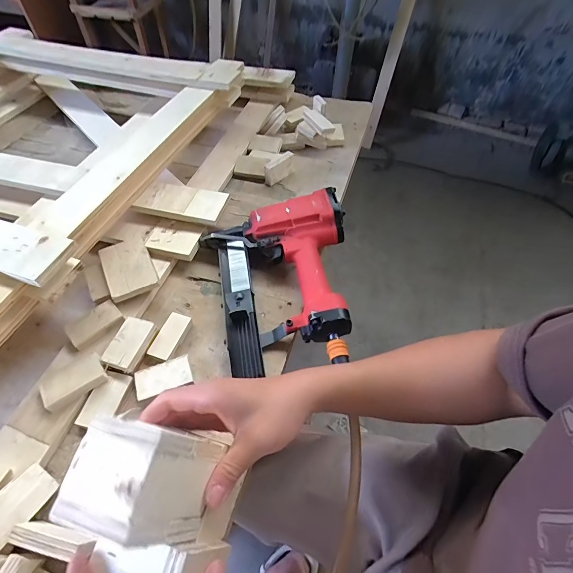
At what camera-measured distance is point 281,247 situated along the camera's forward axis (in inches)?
22.10

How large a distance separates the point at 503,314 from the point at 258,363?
1136mm

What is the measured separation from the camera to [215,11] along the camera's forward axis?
2.294 metres

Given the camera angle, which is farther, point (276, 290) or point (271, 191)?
point (271, 191)

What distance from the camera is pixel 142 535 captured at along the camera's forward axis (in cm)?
23.2

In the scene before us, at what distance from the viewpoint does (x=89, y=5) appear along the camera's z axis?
205.3 centimetres

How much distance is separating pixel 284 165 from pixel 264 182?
0.059 meters

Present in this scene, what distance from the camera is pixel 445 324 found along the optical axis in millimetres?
1258

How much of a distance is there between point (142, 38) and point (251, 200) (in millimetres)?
2189

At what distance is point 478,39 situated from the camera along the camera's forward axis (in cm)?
135.6

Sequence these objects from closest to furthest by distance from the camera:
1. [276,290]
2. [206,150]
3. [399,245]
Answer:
1. [276,290]
2. [206,150]
3. [399,245]

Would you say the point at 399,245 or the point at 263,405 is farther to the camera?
the point at 399,245

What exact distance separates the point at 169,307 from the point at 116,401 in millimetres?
156

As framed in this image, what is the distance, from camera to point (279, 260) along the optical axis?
57.4 centimetres

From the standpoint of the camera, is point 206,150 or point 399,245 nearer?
point 206,150

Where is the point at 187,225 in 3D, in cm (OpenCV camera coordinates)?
(-17.7, -10.9, 62.3)

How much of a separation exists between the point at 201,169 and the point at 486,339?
2.077 ft

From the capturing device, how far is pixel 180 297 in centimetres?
55.8

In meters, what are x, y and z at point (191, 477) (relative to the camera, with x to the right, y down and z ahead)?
(-0.076, 0.154, 0.280)

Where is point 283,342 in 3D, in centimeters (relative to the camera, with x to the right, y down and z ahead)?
(-0.5, 8.0, 49.8)

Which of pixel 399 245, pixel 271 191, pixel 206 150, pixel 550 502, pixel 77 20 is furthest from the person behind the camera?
pixel 77 20

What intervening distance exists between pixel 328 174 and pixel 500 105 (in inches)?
56.74

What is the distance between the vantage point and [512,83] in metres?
1.507
